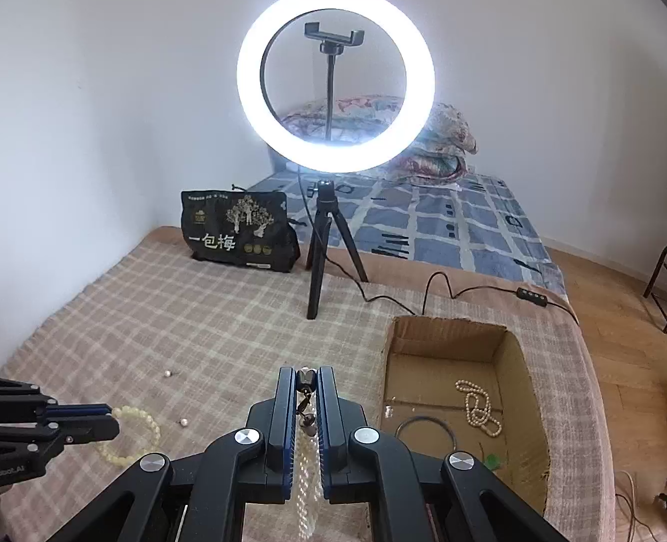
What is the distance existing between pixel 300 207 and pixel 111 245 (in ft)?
1.714

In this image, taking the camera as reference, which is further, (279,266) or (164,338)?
(279,266)

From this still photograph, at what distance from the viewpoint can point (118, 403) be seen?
30.2 centimetres

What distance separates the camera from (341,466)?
0.070 m

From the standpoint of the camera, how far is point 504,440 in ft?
0.909

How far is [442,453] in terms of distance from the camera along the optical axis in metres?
0.272

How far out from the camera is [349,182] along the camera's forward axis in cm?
110.9

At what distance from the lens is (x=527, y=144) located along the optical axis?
1.261 meters

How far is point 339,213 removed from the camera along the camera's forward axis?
1.525 ft

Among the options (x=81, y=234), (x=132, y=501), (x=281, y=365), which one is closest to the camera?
(x=132, y=501)

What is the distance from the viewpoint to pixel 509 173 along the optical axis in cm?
137.8

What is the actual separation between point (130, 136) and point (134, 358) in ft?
1.705

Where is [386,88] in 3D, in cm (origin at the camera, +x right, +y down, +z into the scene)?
(27.9, -91.5, 134.0)

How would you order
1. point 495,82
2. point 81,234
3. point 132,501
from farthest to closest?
1. point 495,82
2. point 81,234
3. point 132,501

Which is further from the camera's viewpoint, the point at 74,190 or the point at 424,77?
the point at 74,190

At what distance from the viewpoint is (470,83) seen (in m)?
1.211

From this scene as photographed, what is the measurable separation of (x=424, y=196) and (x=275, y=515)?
0.992 m

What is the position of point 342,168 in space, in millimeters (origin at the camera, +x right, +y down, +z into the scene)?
(14, -137, 398)

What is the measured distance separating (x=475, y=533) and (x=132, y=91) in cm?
83.0

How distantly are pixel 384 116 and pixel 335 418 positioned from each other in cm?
109.1

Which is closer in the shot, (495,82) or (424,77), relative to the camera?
(424,77)

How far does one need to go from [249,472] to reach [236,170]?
107.5cm

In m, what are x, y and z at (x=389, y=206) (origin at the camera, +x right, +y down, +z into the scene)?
(0.169, -0.196, 0.911)
